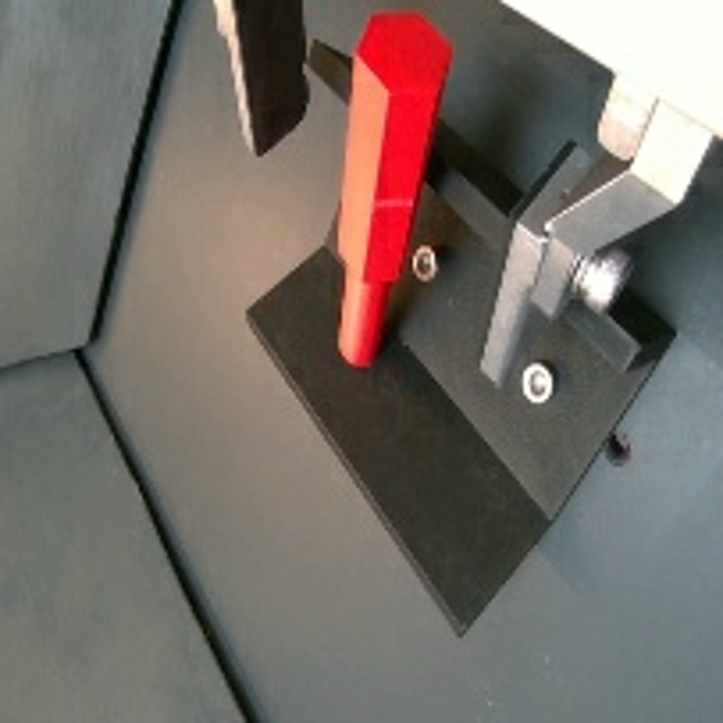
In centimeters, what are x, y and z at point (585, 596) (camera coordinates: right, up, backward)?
(7.3, -5.7, -18.2)

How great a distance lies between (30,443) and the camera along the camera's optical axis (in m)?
0.356

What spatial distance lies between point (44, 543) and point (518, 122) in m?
0.314

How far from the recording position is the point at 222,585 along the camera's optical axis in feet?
0.984

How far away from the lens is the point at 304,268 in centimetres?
22.7

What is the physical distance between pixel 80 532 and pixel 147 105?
0.641ft

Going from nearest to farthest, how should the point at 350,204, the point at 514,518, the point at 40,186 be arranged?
the point at 350,204 < the point at 514,518 < the point at 40,186

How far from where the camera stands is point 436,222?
0.199m

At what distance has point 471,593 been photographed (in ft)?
0.563

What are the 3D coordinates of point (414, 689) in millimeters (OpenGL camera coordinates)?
(21, -98, -226)

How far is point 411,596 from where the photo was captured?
22.4 centimetres

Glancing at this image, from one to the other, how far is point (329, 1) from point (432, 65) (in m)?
0.132

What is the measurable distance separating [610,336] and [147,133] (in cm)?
28.5

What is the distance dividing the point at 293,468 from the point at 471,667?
0.101 m

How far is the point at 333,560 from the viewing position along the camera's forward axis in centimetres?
24.9

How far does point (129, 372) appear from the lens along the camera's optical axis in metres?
0.346

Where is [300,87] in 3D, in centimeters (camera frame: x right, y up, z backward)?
(-1.8, 6.1, -16.1)

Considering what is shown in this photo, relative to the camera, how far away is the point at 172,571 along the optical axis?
1.035 feet

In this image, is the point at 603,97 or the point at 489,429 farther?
the point at 489,429

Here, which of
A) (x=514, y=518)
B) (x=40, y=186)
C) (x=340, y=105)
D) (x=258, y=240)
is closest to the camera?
(x=514, y=518)

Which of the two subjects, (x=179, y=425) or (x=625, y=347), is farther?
(x=179, y=425)

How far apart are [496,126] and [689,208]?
0.063 metres

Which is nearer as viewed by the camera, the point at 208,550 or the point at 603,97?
the point at 603,97
